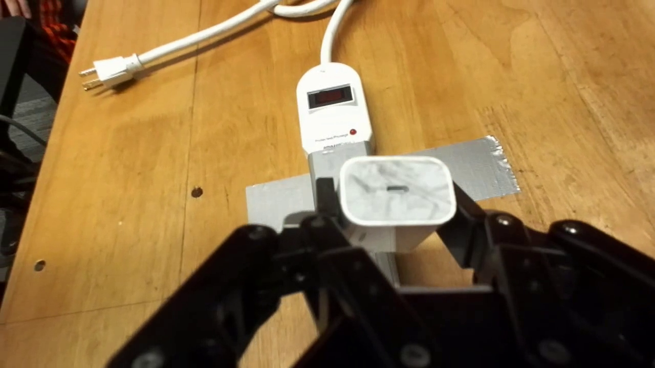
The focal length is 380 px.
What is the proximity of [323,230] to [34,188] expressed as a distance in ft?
1.230

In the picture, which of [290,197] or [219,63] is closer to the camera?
[290,197]

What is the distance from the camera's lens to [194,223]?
28.5cm

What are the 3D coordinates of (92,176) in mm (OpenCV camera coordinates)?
(-203, -9, 323)

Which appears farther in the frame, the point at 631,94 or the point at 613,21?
the point at 613,21

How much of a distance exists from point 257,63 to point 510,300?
0.322m

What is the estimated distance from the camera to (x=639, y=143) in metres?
0.254

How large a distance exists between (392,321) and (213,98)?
30.9 centimetres

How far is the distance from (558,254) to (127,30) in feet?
1.490

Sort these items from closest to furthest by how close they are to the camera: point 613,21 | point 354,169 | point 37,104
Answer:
point 354,169 → point 613,21 → point 37,104

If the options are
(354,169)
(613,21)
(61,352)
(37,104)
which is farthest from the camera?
(37,104)

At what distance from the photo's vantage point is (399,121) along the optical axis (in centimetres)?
29.5

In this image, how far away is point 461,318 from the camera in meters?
0.085

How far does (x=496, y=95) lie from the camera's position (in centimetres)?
29.0

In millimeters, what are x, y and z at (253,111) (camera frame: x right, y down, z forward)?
(-66, -65, 325)

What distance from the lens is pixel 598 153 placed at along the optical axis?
0.840 ft

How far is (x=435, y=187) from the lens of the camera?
14.1 centimetres

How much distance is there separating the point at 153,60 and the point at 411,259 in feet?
0.985

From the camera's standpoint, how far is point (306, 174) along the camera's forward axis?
28.7 cm

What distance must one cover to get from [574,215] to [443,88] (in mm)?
133

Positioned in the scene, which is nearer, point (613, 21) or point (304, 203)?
point (304, 203)

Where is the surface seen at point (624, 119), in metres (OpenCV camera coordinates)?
(0.207, -0.047, 0.264)

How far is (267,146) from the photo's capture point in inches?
12.03
